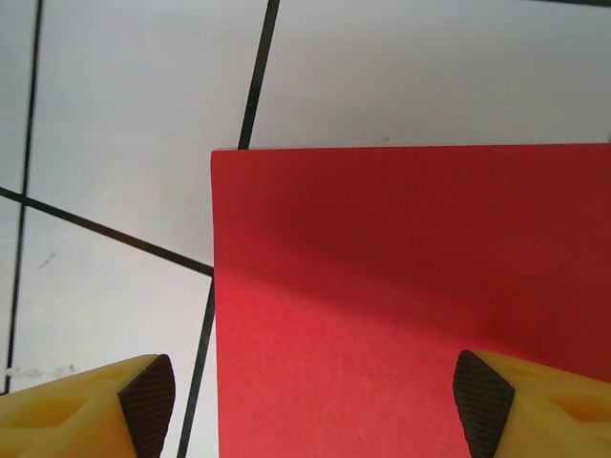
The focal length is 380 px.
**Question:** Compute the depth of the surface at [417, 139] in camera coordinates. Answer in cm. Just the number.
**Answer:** 10.6

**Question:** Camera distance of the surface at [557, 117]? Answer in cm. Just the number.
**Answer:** 9.4

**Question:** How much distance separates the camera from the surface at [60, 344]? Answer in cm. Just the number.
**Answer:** 16.5

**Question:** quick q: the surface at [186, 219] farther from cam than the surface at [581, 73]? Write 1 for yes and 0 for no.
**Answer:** 1

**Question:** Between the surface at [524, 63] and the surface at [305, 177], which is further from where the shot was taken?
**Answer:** surface at [305, 177]

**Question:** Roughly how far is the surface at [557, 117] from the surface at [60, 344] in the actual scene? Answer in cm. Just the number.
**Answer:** 20.2

